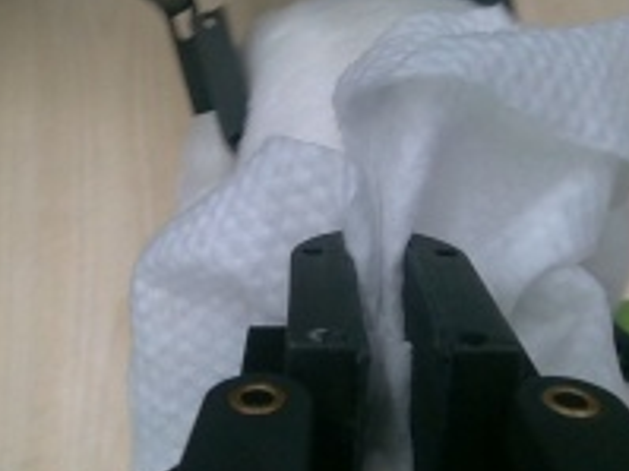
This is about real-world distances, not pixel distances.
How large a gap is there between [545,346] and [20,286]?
21.0 cm

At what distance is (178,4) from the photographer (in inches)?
6.15

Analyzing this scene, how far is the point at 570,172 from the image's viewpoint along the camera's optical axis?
4.74 inches

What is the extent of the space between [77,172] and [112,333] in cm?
7.2

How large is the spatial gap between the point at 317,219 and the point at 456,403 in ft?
0.145

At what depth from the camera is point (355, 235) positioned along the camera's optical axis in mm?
107

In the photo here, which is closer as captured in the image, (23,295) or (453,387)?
(453,387)

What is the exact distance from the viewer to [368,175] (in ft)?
0.368

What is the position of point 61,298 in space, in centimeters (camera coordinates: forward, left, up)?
(25.8, 9.6, -2.4)

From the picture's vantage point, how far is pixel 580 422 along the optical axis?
65 mm

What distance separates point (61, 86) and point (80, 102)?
0.012 meters

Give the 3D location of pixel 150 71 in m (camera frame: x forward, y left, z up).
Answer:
(0.304, 0.073, 0.073)

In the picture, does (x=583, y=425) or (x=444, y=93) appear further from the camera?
(x=444, y=93)

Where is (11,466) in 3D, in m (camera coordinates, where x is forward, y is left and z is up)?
(0.232, 0.104, -0.079)

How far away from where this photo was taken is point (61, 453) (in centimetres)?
23.4

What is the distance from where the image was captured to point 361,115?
118mm

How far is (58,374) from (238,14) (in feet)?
0.588

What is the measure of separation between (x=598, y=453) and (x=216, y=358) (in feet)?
0.200

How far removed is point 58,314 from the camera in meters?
0.255

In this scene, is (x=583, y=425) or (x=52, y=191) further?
(x=52, y=191)

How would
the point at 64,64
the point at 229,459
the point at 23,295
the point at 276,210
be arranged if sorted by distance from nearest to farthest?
1. the point at 229,459
2. the point at 276,210
3. the point at 23,295
4. the point at 64,64

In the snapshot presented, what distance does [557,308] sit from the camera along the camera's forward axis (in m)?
0.115

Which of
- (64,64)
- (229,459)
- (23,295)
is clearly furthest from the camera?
(64,64)
